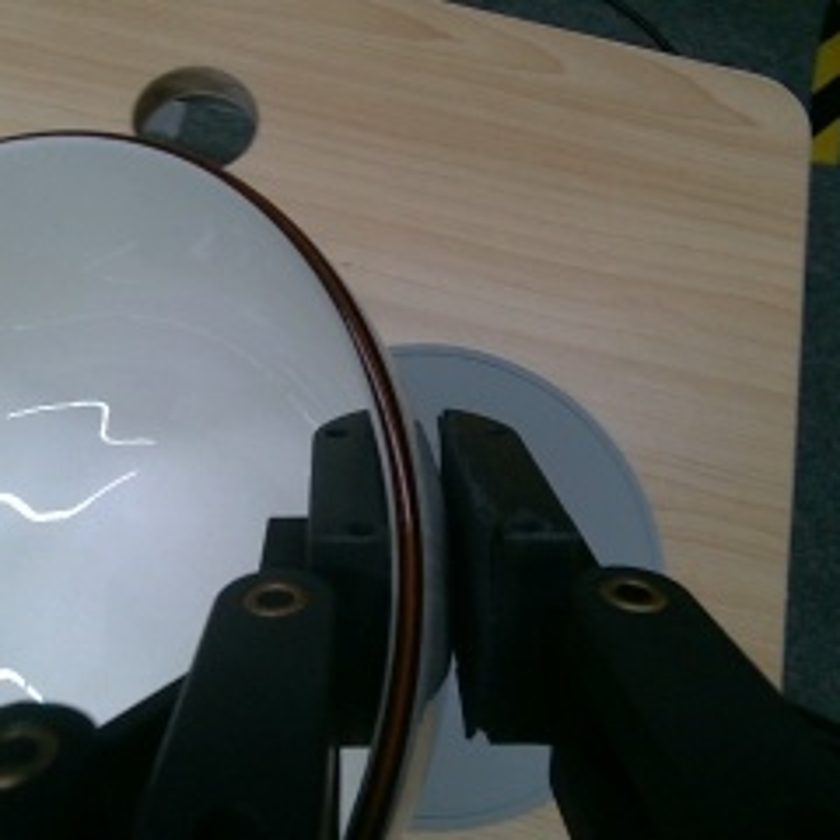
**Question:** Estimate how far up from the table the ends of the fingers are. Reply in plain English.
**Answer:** The tool tip's height over the table is 0.152 metres.

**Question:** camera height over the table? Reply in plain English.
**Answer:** The lens's height over the table is 0.261 metres.

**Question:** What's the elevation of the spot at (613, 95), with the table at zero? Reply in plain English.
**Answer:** The spot at (613, 95) is 0.000 metres above the table.

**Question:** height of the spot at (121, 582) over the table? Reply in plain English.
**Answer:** Relative to the table, the height of the spot at (121, 582) is 0.079 metres.

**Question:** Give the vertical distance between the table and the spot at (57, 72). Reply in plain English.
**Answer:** The spot at (57, 72) is 0.000 metres above the table.

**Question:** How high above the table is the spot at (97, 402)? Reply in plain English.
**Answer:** Measured up from the table, the spot at (97, 402) is at 0.089 metres.

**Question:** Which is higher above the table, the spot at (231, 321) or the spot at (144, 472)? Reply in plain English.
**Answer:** The one that's higher is the spot at (231, 321).

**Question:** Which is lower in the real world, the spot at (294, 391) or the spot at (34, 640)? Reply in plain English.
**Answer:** The one that's lower is the spot at (34, 640).

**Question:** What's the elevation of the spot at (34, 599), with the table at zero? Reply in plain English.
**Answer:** Relative to the table, the height of the spot at (34, 599) is 0.076 metres.

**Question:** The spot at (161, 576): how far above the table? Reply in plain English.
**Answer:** Relative to the table, the height of the spot at (161, 576) is 0.082 metres.

